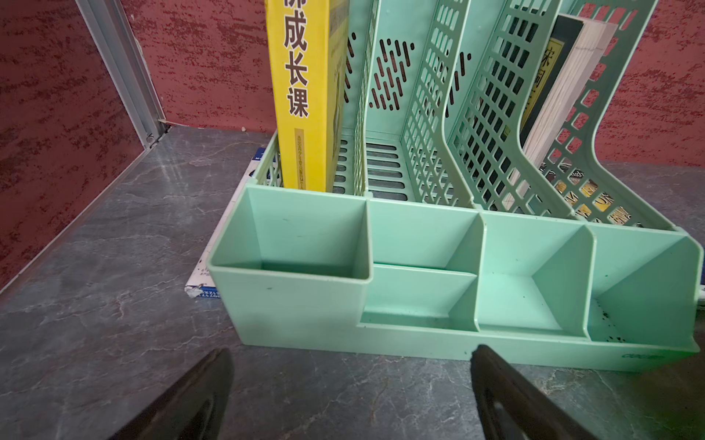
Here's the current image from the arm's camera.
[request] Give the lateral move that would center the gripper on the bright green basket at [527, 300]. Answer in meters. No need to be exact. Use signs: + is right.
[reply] +0.15
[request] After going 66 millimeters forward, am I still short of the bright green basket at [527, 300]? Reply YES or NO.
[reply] YES
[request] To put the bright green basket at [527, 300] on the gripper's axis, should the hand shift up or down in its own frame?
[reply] down
